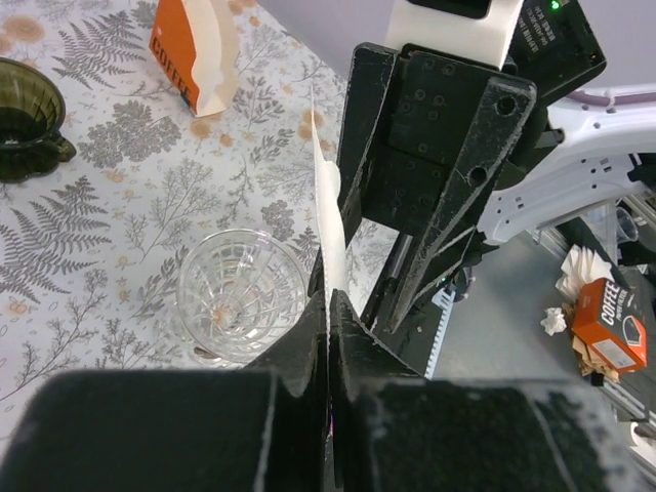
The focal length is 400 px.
### Camera distance of the spot at pixel (276, 110)?
a. 464 mm
b. 1368 mm
c. 954 mm
d. 666 mm
d

### depth from camera for the spot at pixel (442, 112)
a. 185 mm
b. 328 mm
a

### Which one is less deep in the scene, the spot at pixel (503, 98) or the spot at pixel (214, 186)?
a. the spot at pixel (214, 186)
b. the spot at pixel (503, 98)
b

### Could you estimate how far the spot at pixel (444, 51) is from the camera?
a. 277 mm
b. 186 mm
b

